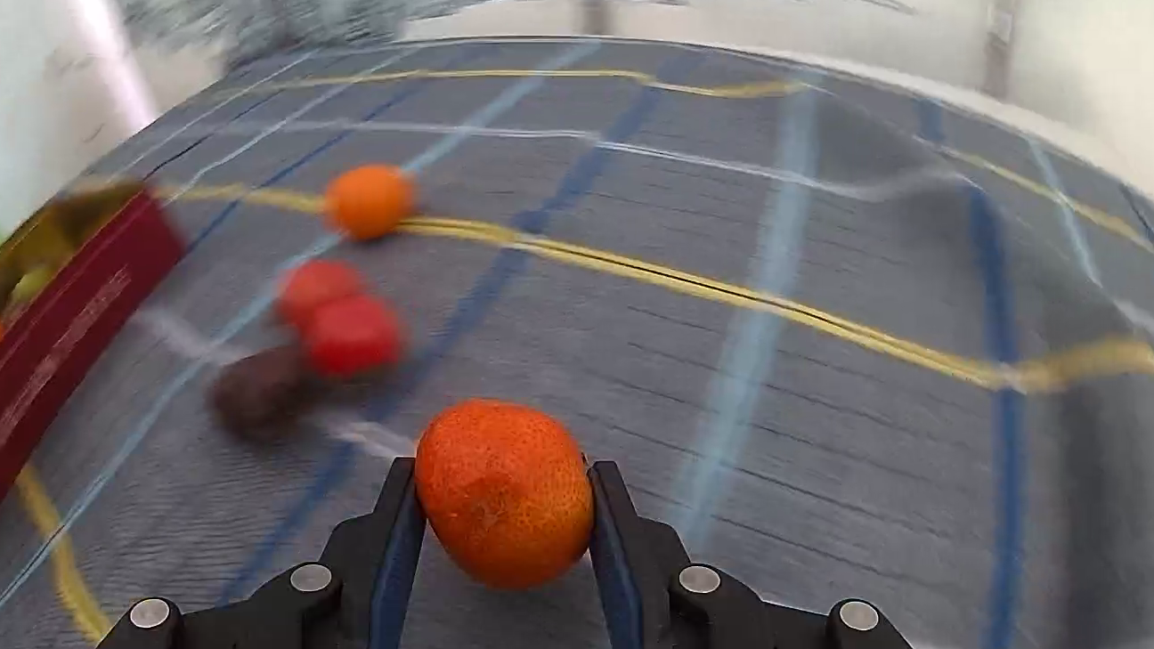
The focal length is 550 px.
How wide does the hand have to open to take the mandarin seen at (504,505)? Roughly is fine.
3 centimeters

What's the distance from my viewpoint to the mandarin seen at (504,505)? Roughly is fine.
9 centimeters

